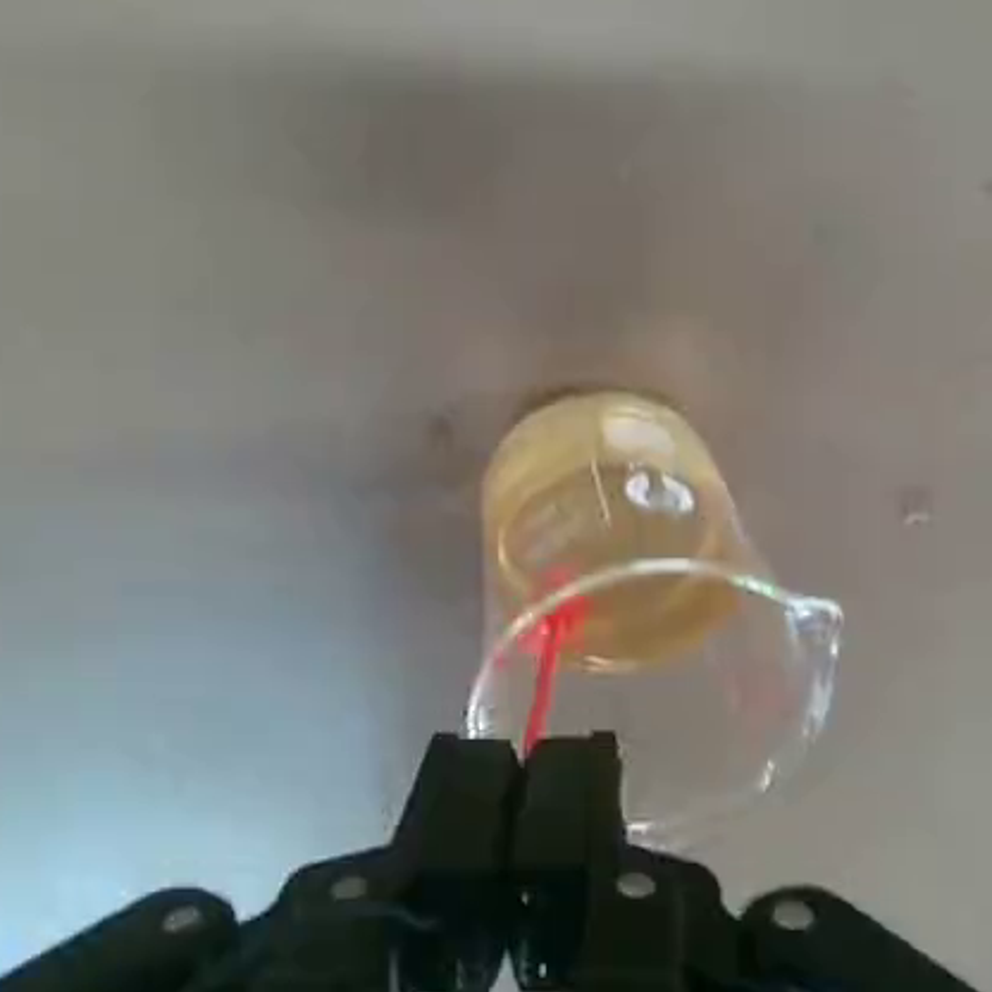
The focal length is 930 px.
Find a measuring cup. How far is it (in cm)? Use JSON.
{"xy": [618, 516], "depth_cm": 20.4}
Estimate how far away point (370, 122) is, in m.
0.22
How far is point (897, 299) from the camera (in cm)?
25.5
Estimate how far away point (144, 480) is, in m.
0.26
